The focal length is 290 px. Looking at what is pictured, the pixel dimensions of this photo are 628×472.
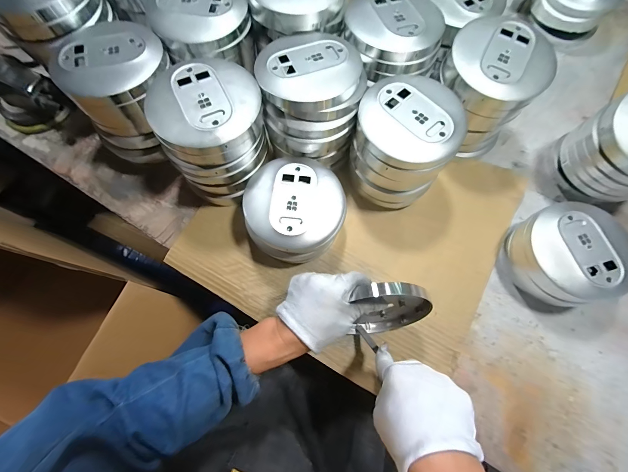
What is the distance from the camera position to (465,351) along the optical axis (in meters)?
0.41

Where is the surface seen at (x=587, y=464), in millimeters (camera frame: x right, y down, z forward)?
(358, 299, 374)

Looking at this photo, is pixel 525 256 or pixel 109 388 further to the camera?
pixel 525 256

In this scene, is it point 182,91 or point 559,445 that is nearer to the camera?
point 182,91

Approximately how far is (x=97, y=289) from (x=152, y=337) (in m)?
0.60

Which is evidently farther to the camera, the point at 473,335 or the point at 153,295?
the point at 153,295

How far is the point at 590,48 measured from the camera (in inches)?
22.46

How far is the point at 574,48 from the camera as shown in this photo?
56.7 centimetres

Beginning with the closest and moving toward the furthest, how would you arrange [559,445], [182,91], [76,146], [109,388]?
1. [109,388]
2. [182,91]
3. [559,445]
4. [76,146]

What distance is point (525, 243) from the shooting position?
0.40 metres

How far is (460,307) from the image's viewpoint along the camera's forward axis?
429 mm

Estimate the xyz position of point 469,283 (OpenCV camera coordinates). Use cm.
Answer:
(23.6, 7.2, 43.5)

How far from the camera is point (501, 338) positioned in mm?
415

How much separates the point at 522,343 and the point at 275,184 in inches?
16.56

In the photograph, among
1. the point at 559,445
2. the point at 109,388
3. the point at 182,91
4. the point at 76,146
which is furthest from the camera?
the point at 76,146

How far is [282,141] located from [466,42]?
0.908ft

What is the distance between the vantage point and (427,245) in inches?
17.54

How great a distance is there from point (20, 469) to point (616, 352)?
0.67 metres

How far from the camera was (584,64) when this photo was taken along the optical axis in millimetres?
560

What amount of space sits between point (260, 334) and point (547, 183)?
1.742 feet

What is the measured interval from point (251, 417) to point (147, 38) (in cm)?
54.1

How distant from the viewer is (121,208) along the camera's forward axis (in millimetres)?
468

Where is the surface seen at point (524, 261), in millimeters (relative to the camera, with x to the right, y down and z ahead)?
(296, 36, 401)
